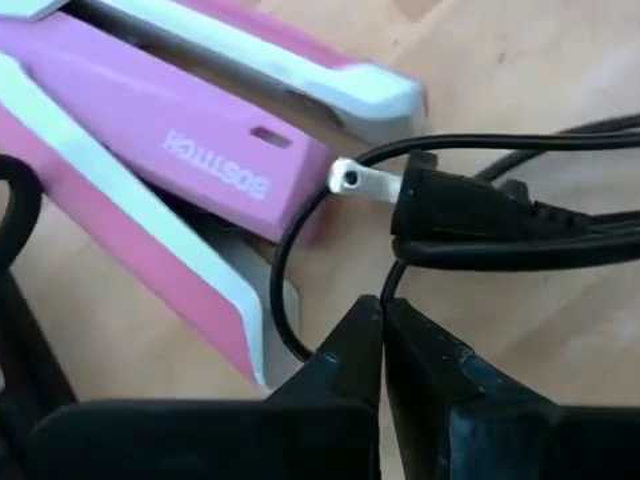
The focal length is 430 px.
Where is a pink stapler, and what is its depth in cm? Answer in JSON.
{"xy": [90, 108], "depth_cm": 10.9}
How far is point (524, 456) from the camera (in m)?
0.038
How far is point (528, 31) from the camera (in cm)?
12.0
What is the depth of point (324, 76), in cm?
10.6
